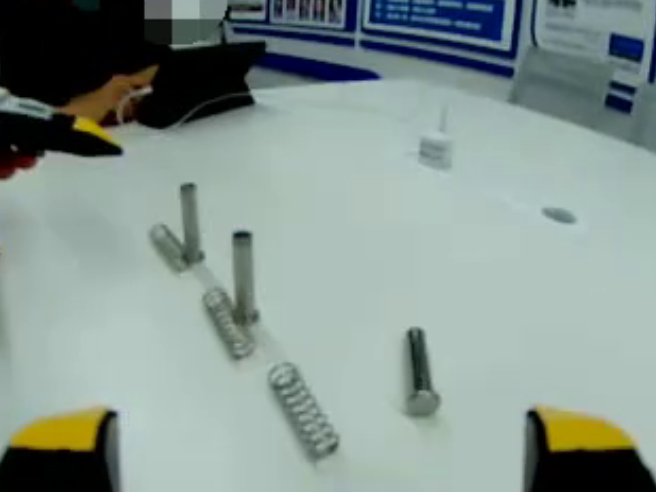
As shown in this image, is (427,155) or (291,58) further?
(291,58)

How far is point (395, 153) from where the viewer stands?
1.848 ft

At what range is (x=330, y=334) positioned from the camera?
259mm

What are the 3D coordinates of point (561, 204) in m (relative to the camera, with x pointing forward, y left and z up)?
(0.454, -0.263, 0.042)

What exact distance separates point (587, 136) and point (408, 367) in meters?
0.78

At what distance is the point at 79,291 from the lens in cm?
26.8

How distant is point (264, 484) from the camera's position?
0.17 m

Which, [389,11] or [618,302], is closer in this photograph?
[618,302]

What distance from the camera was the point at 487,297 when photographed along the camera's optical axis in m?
0.30

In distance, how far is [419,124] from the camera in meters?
0.72

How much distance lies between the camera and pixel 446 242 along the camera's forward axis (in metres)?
0.36

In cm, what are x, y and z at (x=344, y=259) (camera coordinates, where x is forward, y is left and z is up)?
(33.2, -1.3, -1.0)

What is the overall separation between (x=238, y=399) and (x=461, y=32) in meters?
2.45

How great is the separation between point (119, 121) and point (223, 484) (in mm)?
615

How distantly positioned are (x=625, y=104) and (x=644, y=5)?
1.547ft

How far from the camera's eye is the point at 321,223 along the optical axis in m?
0.38
